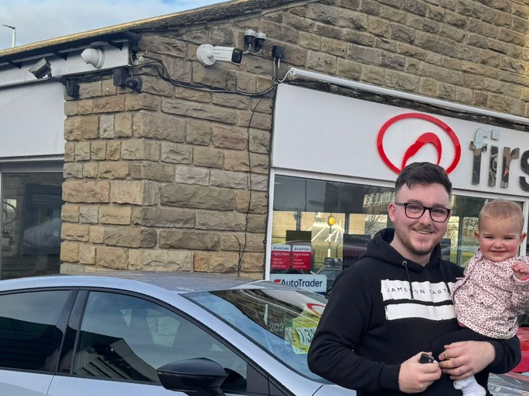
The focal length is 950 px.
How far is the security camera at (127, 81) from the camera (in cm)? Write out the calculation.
Endpoints: (112, 74), (142, 83)
Real size ≈ 26.0 cm
Size in pixels = √((142 - 112)² + (83 - 74)²) = 31 px
Depth = focal length × real size / size in pixels = 950 × 26.0 / 31 = 796.8 cm
